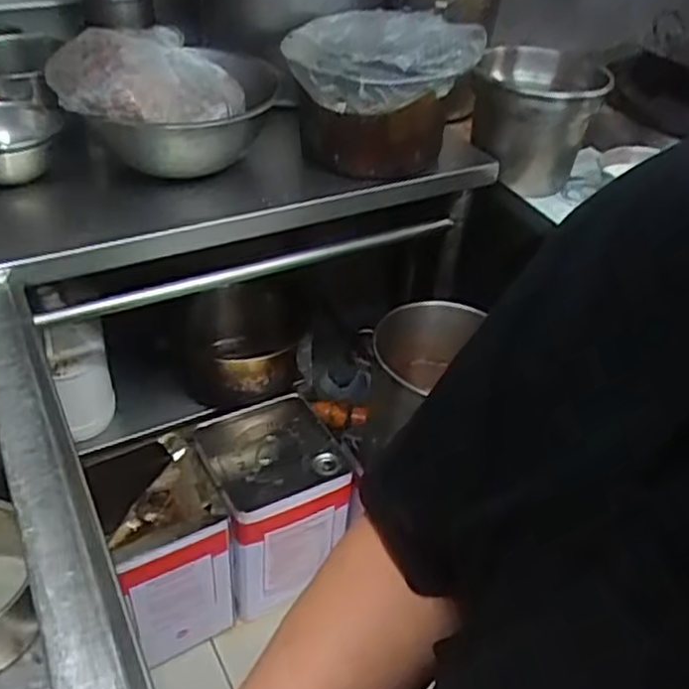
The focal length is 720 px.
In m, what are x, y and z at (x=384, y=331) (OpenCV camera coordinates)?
(0.069, -0.023, 1.237)

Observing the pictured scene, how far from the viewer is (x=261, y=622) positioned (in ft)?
4.636

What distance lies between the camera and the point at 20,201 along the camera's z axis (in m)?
1.038

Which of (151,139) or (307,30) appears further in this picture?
(307,30)

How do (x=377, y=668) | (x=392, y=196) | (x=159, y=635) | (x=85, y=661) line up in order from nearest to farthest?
1. (x=377, y=668)
2. (x=85, y=661)
3. (x=392, y=196)
4. (x=159, y=635)

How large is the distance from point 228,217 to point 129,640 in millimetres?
608

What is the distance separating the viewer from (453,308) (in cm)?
127.3

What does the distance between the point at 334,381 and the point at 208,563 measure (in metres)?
0.598

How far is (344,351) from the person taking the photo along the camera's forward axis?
2.021 meters

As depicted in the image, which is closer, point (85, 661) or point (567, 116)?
point (85, 661)

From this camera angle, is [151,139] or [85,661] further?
[151,139]

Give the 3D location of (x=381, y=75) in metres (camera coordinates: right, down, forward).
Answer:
(0.053, -0.379, 1.016)

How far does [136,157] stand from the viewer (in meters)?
1.009

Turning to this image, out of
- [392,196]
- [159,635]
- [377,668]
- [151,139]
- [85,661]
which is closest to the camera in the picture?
[377,668]

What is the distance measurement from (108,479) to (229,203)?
556mm

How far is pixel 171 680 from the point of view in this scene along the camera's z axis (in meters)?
1.311

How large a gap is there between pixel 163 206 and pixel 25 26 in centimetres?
63.0

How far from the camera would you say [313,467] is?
1.305 m

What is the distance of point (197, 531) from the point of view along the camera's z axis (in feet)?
3.869

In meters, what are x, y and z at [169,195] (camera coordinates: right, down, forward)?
(-0.260, -0.222, 1.065)

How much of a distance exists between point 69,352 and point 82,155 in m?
0.380

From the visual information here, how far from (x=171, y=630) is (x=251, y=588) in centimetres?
16.1

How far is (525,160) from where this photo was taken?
1.239 meters
